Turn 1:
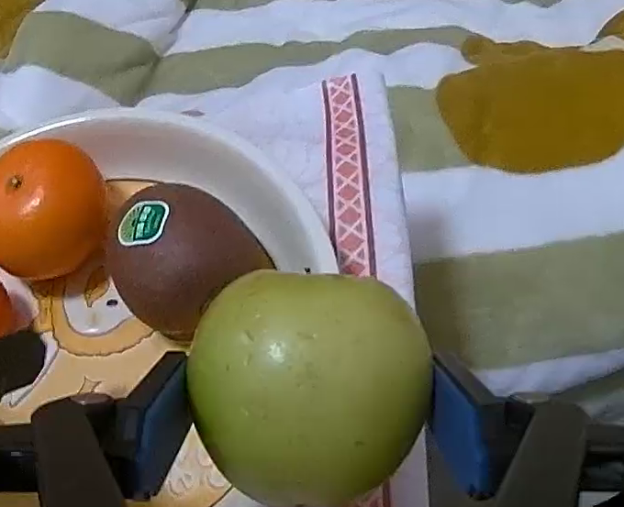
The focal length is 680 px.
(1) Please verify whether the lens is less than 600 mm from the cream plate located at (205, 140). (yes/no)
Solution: Yes.
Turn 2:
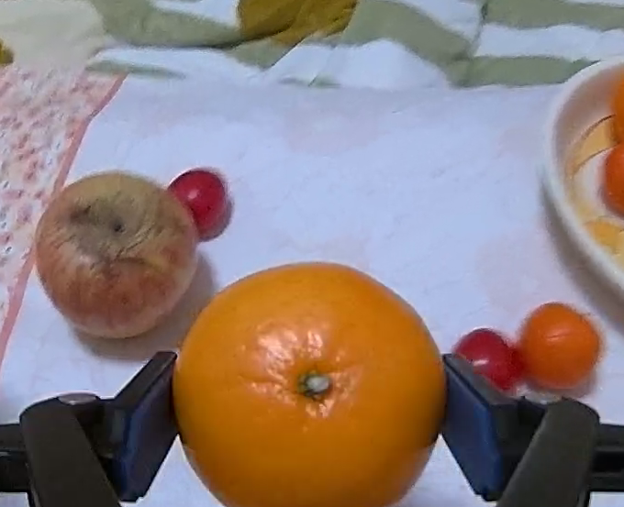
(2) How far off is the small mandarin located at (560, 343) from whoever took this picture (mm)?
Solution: ~261 mm.
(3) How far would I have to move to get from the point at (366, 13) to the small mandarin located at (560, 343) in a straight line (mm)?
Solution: ~505 mm.
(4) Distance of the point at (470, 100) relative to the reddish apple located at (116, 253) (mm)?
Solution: ~238 mm.
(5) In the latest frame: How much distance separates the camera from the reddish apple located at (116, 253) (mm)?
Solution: ~265 mm.
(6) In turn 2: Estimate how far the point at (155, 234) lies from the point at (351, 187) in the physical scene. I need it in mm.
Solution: ~117 mm.
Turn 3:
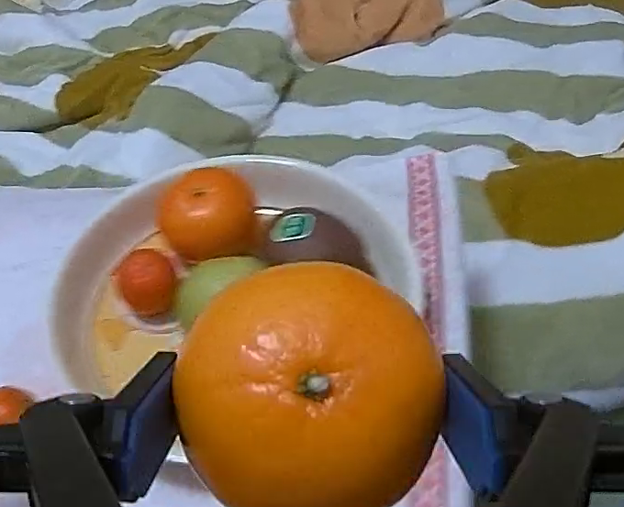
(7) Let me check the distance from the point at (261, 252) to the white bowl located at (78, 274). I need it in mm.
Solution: ~106 mm.
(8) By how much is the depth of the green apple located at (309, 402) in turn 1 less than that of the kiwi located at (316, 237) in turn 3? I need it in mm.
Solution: 239 mm.
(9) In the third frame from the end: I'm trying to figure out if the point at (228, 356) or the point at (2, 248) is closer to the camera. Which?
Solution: The point at (228, 356).
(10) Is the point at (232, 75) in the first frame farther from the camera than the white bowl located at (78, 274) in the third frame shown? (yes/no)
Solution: Yes.
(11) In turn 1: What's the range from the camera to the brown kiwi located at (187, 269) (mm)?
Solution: ~230 mm.
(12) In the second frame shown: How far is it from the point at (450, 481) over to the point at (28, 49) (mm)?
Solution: ~678 mm.
